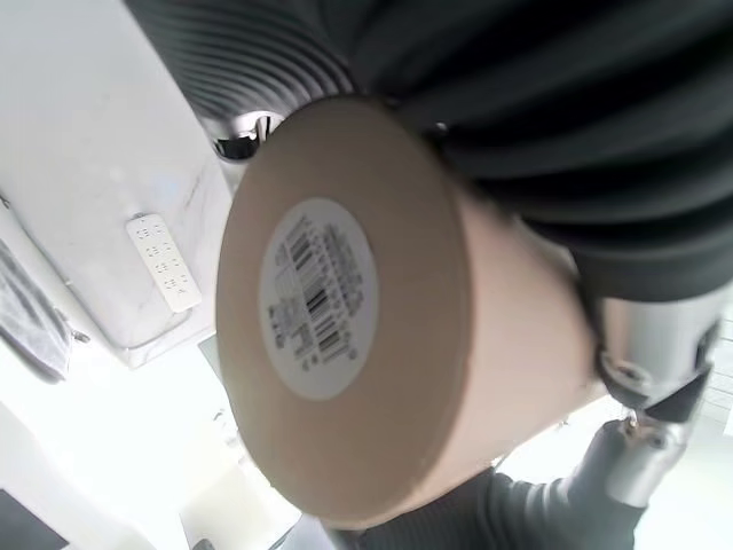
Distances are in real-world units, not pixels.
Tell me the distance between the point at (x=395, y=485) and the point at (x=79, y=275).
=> 87.3 centimetres.
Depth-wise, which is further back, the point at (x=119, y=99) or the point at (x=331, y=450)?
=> The point at (x=119, y=99).
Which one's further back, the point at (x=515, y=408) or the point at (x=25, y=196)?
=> The point at (x=25, y=196).
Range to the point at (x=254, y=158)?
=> 8.9 centimetres.
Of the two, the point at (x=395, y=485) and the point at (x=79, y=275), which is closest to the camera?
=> The point at (x=395, y=485).
